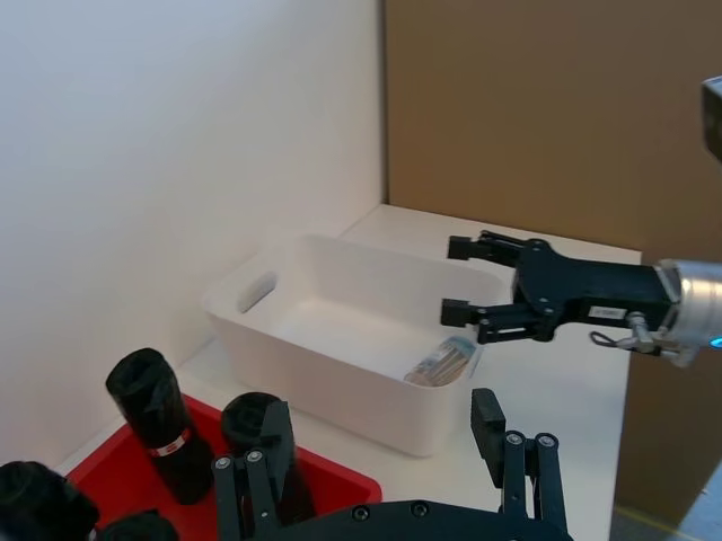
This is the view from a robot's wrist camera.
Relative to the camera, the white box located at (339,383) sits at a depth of 16.6 in.
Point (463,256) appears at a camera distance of 14.4 in.
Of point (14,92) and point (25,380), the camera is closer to point (14,92).
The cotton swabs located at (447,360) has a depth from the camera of 17.9 in.
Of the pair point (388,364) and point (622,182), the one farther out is point (622,182).
